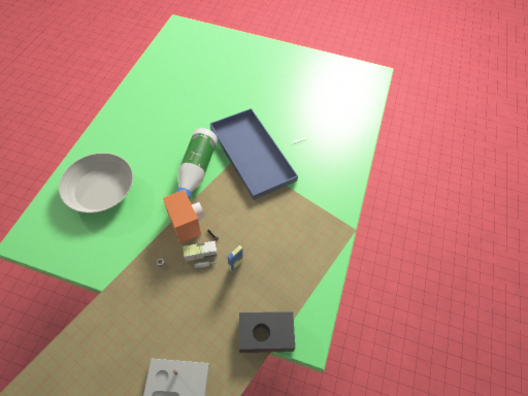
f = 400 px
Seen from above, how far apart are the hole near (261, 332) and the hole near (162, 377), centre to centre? Around 17.3cm.
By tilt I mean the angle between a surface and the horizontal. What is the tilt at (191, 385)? Around 0 degrees.
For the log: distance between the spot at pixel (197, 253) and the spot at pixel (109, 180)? Around 26.8cm.
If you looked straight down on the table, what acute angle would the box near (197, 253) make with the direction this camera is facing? Around 75 degrees.
